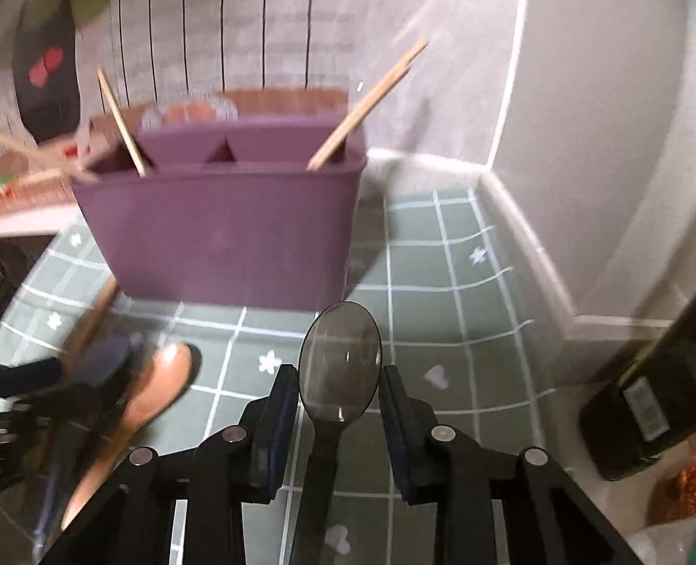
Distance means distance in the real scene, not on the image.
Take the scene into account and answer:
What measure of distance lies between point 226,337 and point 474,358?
0.518ft

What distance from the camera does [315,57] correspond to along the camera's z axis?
0.750ft

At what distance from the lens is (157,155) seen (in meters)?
0.196

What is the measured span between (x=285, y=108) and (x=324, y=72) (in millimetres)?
51

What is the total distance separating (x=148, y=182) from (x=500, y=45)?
0.299 metres

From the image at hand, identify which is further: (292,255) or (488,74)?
(488,74)

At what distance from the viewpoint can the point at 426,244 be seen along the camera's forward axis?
260 mm

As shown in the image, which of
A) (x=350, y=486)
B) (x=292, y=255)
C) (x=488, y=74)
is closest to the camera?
(x=350, y=486)

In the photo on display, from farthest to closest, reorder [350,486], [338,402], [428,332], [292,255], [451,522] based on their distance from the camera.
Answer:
[428,332]
[292,255]
[350,486]
[338,402]
[451,522]

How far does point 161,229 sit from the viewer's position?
0.525 feet

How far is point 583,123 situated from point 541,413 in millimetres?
178

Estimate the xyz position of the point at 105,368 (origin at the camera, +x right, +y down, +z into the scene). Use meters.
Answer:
(-0.155, 0.054, 0.153)

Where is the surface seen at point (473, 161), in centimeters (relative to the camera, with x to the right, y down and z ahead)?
(12.8, -12.4, 28.8)

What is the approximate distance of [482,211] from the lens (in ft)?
0.865

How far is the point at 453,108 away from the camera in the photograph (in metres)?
0.253

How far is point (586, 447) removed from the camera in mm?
142

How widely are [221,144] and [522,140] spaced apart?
0.240m

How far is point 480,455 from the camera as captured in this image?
0.065 meters

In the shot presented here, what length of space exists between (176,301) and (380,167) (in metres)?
0.218

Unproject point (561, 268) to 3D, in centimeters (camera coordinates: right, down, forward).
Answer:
(13.8, -1.0, 17.2)

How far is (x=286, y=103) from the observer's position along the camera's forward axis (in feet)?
0.850

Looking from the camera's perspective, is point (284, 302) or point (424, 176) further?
point (424, 176)

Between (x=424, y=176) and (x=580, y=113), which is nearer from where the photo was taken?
(x=580, y=113)
